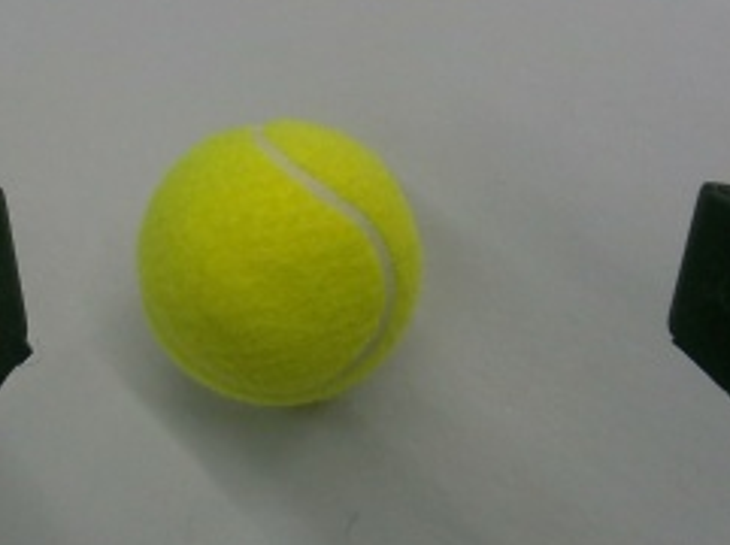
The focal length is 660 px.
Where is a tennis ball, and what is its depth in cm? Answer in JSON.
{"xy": [280, 243], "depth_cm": 12.8}
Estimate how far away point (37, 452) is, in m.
0.17
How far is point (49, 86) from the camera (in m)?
0.24
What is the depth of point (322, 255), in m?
0.13
